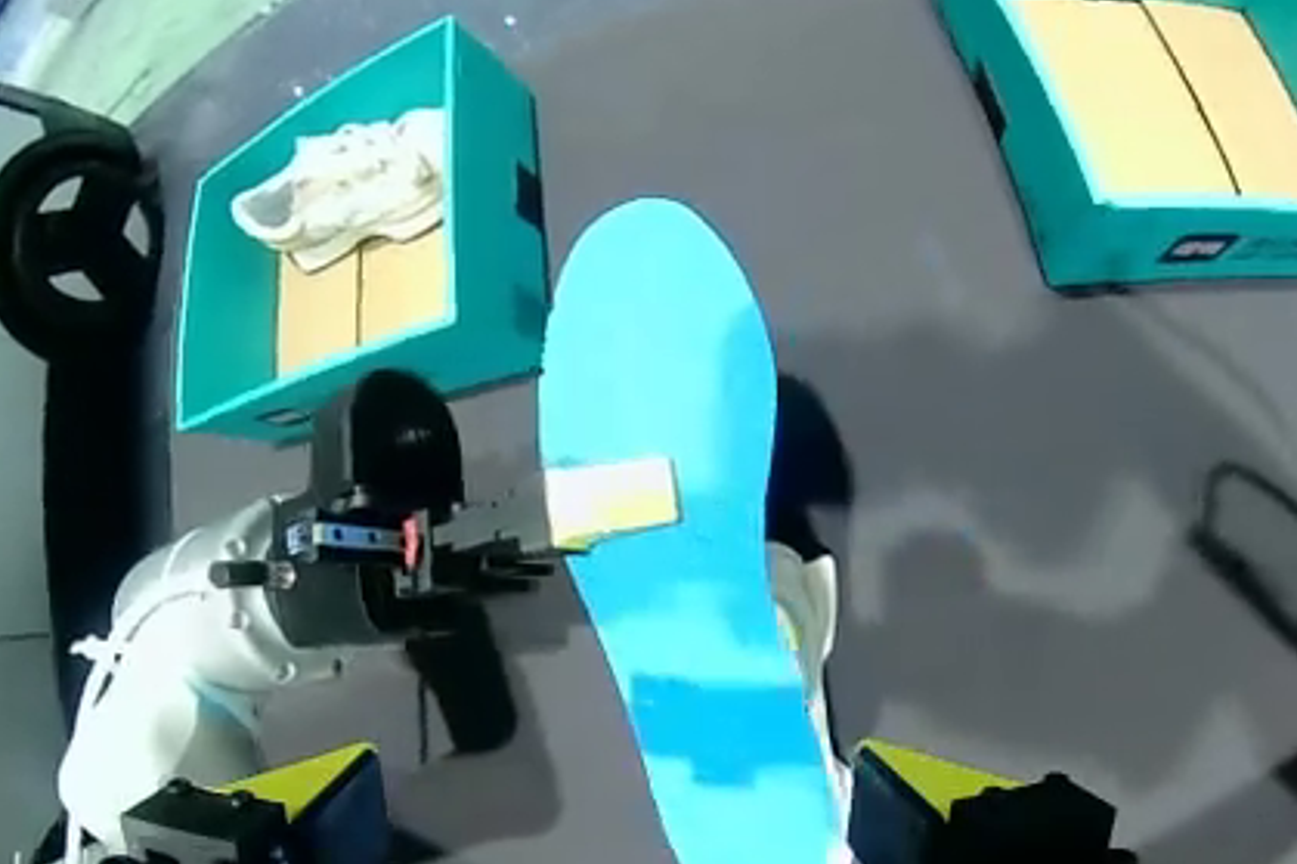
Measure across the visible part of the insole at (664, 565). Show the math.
Real size ≈ 6.4 cm
Edge pixels: (573, 578), (763, 552)
Size in pixels = sqrt((763 - 573)^2 + (578 - 552)^2) = 192 px
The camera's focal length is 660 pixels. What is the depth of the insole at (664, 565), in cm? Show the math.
Distance from the camera = focal length * real size / size in pixels = 660 * 6.4 / 192 = 22.0 cm
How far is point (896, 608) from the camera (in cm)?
43.1
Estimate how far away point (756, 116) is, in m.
0.461
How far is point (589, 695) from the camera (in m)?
0.526
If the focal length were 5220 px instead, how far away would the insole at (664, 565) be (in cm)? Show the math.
Distance from the camera = focal length * real size / size in pixels = 5220 * 6.4 / 192 = 174.0 cm
